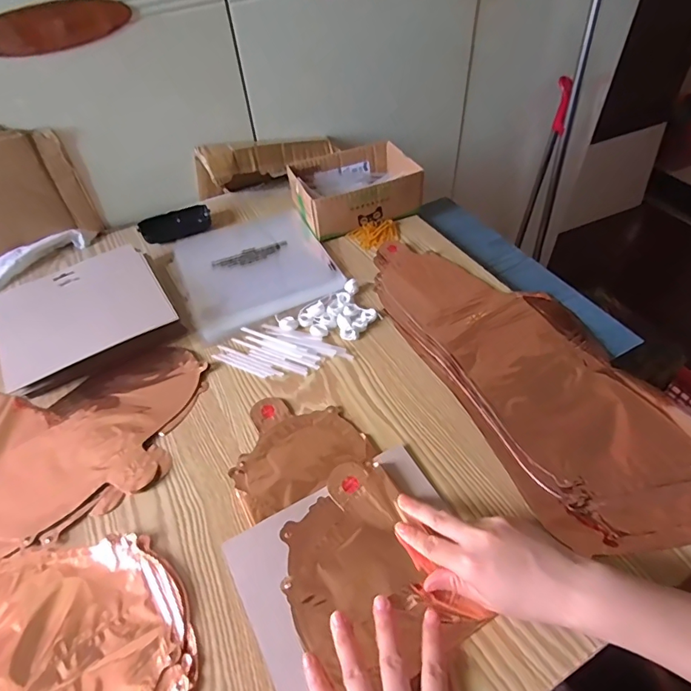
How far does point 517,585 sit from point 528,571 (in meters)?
0.013

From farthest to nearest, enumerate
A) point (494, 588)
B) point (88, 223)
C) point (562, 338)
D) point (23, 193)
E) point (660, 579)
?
1. point (88, 223)
2. point (23, 193)
3. point (562, 338)
4. point (660, 579)
5. point (494, 588)

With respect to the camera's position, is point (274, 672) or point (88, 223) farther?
point (88, 223)

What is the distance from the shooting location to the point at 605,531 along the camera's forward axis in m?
0.400

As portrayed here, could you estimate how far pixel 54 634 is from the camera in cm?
37.0

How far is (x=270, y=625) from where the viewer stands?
0.362 metres

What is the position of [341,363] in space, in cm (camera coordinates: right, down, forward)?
(-0.5, 2.2, 54.3)

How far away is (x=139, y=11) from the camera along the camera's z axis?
61.8cm

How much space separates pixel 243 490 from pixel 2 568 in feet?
0.723

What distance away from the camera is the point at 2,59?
58.1 centimetres

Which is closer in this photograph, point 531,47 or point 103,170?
point 103,170

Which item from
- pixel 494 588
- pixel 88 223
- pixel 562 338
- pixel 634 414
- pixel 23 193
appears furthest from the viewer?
pixel 88 223

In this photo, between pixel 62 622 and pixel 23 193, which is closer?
pixel 62 622

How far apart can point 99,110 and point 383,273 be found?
481mm

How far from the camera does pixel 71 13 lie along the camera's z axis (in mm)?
590

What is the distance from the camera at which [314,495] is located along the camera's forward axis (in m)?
0.434

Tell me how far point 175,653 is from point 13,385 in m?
0.349

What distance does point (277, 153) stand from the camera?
0.789 metres

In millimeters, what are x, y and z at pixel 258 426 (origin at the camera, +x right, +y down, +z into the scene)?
(-94, 87, 490)

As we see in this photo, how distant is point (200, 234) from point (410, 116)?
19.58 inches

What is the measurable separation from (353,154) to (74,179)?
1.440 feet

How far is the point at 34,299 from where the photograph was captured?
23.29 inches

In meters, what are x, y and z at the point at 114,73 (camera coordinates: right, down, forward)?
(-0.329, -0.389, 0.648)
